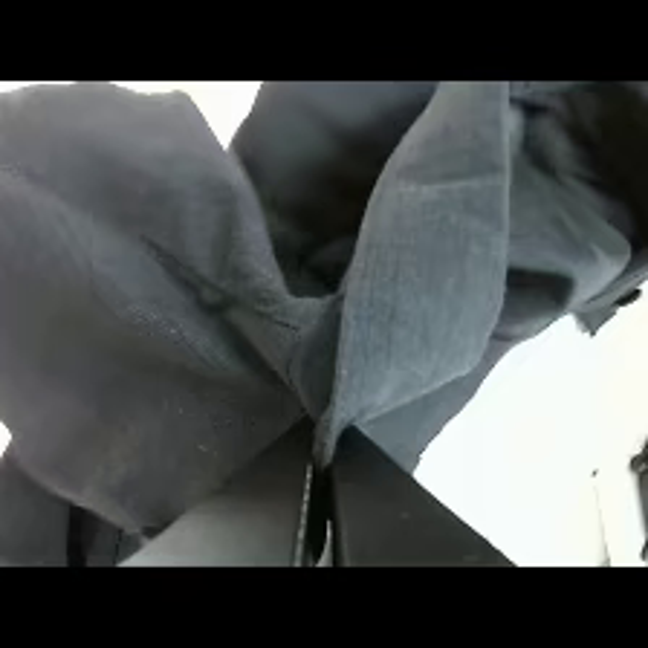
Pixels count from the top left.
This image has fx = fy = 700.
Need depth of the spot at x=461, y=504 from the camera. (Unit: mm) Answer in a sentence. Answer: I'd estimate 504 millimetres.
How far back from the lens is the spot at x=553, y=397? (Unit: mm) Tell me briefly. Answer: 528 millimetres, roughly.
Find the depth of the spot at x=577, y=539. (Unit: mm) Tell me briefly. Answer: 583 millimetres.
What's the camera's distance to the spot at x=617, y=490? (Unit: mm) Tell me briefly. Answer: Depth: 595 millimetres.
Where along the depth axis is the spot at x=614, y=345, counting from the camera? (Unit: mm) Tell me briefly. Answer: Roughly 550 millimetres from the viewpoint.
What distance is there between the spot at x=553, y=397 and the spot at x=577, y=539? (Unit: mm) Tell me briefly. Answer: Around 142 millimetres.
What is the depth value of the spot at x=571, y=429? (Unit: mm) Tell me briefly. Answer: 547 millimetres or so.
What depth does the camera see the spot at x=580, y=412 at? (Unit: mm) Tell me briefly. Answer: 549 millimetres from the camera.
